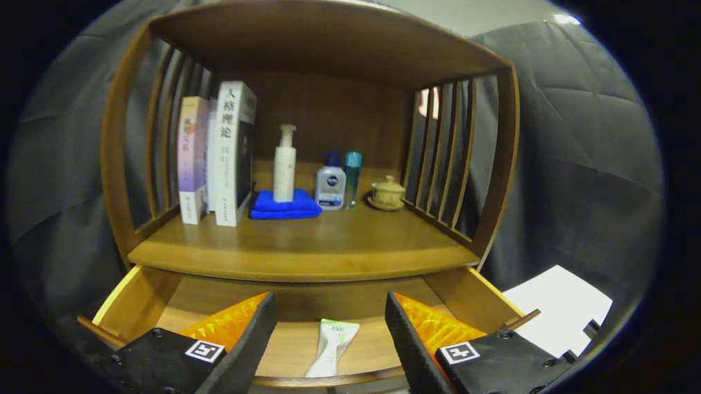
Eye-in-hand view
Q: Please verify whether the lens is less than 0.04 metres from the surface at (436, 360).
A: nope
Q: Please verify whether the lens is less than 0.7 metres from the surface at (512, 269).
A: nope
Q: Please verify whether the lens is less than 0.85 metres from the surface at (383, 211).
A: yep
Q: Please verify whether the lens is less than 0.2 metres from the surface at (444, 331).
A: yep
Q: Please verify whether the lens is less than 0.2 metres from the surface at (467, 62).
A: nope
